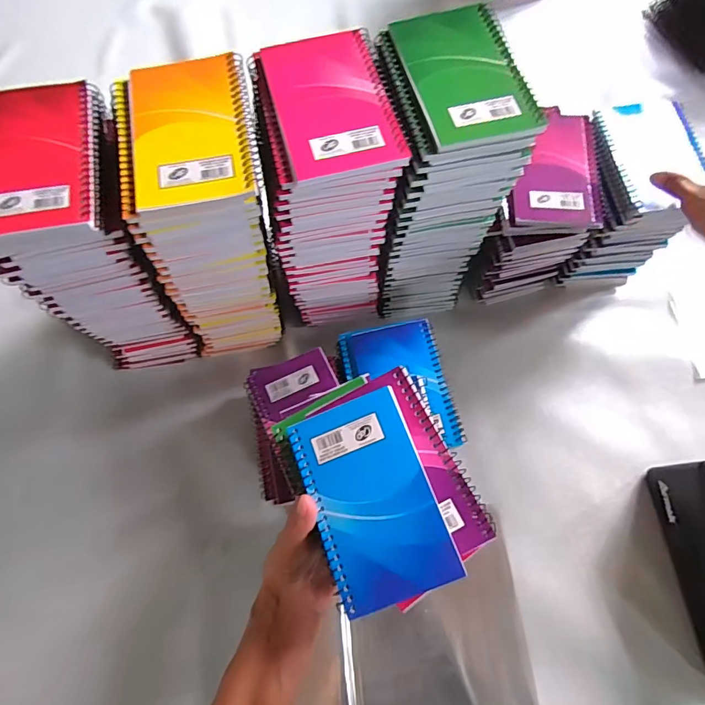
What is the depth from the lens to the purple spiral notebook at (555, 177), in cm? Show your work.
Opposite edges: (553, 108), (553, 229)
Physical size across the line of sight ≈ 12.4 cm
Size in the image = 229 - 108 = 121 px
Focal length ≈ 430 px
Distance = focal length × physical size / size in the image = 430 × 12.4 / 121 = 44.1 cm
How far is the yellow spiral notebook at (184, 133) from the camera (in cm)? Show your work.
Opposite edges: (177, 62), (200, 203)
Physical size across the line of sight ≈ 10.5 cm
Size in the image = √((200 - 177)² + (203 - 62)²) = 143 px
Distance = focal length × physical size / size in the image = 430 × 10.5 / 143 = 31.6 cm
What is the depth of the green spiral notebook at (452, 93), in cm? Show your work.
Opposite edges: (429, 14), (488, 152)
Physical size across the line of sight ≈ 11.6 cm
Size in the image = √((488 - 429)² + (152 - 14)²) = 150 px
Distance = focal length × physical size / size in the image = 430 × 11.6 / 150 = 33.3 cm
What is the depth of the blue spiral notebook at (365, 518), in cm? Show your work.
Opposite edges: (336, 406), (415, 599)
Physical size across the line of sight ≈ 14.3 cm
Size in the image = √((415 - 336)² + (599 - 406)²) = 209 px
Distance = focal length × physical size / size in the image = 430 × 14.3 / 209 = 29.4 cm
